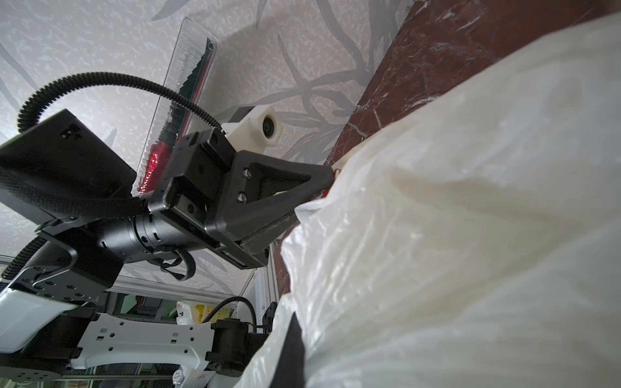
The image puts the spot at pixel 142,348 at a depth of 364 mm.
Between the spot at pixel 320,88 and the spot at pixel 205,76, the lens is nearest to the spot at pixel 205,76.
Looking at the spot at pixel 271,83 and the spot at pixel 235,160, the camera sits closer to the spot at pixel 235,160.
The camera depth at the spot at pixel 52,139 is 132 mm.
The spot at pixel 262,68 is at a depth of 511 mm.
